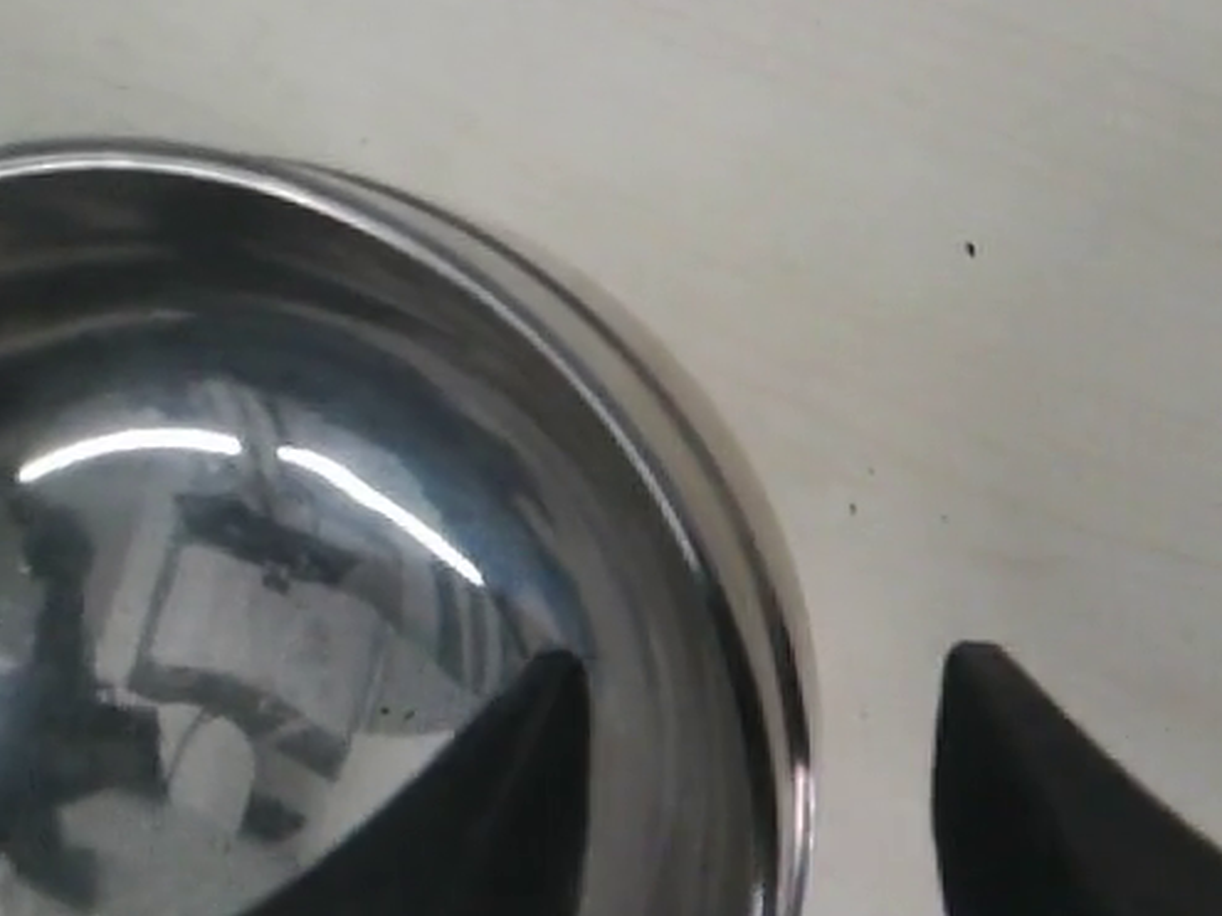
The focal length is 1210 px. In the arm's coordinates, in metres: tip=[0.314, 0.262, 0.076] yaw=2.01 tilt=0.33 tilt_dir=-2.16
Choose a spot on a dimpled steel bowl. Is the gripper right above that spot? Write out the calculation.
Dimpled steel bowl: pixel (322, 460)
Spot straight below the gripper: (841, 565)
Error right in the image ≈ -0.071 m
Error up in the image ≈ 0.020 m
Image right, in the arm's axes = (cos(yaw), sin(yaw)) = (cos(2.01), sin(2.01)) = (-0.425, 0.905)
Image up, in the arm's axes = (-sin(yaw), cos(yaw)) = (-0.905, -0.425)
Move = error right × image right + error up × image up = -0.071 × (-0.425, 0.905) + 0.020 × (-0.905, -0.425) = (0.012, -0.073) m
Goal = tip + move = (0.314, 0.262) + (0.012, -0.073) = (0.326, 0.189) m
Distance to move = √(0.012² + (-0.073)²) = 0.074 m
Lined up (within 0.02 m)? 0.074 ≥ 0.02, so no
